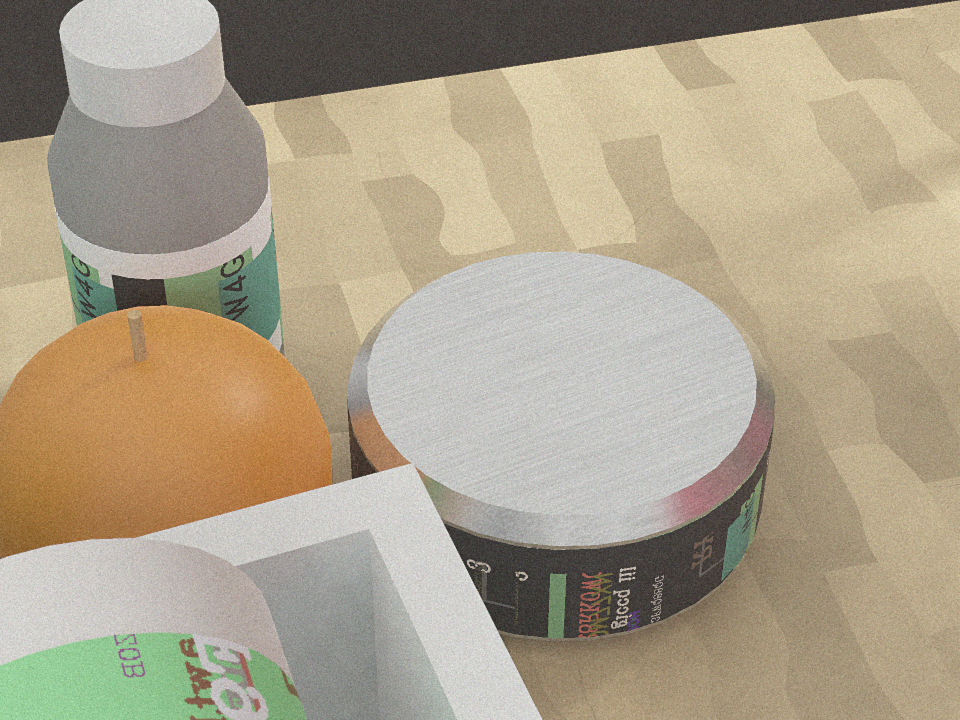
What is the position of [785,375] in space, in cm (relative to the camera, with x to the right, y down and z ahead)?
(6.9, 0.3, 42.5)

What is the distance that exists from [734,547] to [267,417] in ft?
0.318

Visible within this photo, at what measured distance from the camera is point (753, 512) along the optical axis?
1.224 ft

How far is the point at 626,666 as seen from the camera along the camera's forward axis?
364 millimetres

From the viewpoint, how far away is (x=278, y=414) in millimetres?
342

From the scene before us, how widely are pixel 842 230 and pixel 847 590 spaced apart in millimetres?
118

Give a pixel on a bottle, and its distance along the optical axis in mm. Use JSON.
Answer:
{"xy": [161, 169], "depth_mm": 360}

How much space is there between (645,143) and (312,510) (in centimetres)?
22.7

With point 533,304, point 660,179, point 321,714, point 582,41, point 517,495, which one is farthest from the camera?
point 582,41

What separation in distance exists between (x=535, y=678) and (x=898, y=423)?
0.107m

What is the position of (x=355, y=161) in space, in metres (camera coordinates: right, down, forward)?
(-0.032, -0.051, 0.486)

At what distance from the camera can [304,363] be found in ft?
1.405

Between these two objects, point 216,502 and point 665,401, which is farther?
point 665,401

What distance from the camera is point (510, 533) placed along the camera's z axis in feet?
1.136

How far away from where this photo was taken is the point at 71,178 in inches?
14.39

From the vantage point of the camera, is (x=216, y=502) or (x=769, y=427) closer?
(x=216, y=502)

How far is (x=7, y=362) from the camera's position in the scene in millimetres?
428

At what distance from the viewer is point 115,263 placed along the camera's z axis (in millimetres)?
371
